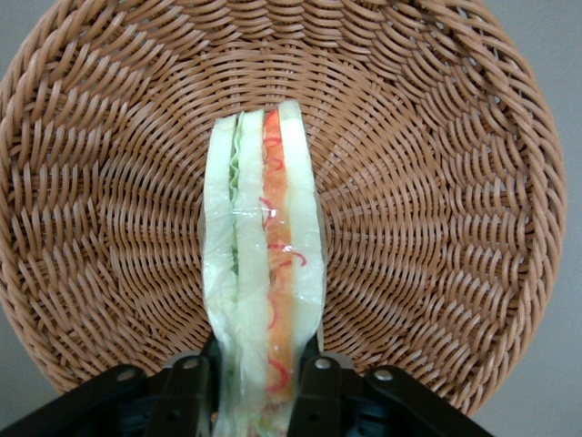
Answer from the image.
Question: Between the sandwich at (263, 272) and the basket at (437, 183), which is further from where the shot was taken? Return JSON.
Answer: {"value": "basket"}

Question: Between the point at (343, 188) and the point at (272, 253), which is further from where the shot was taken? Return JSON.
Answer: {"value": "point at (343, 188)"}

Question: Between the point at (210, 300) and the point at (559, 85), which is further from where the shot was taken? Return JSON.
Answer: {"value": "point at (559, 85)"}

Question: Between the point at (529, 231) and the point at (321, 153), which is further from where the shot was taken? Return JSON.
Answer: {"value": "point at (321, 153)"}

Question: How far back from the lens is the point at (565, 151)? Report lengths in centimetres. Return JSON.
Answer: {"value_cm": 21.8}

